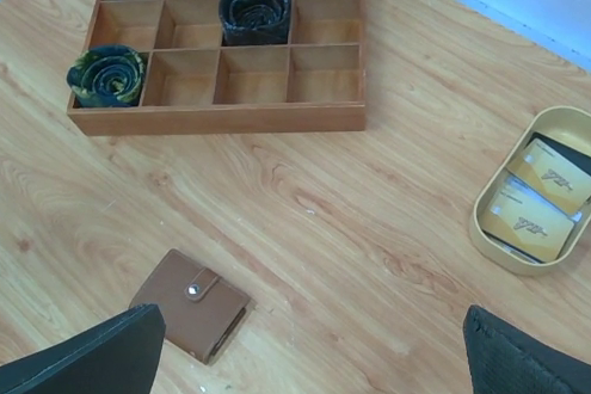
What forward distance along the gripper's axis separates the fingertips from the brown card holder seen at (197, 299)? 21.7 centimeters.
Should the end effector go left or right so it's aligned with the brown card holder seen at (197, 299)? Left.
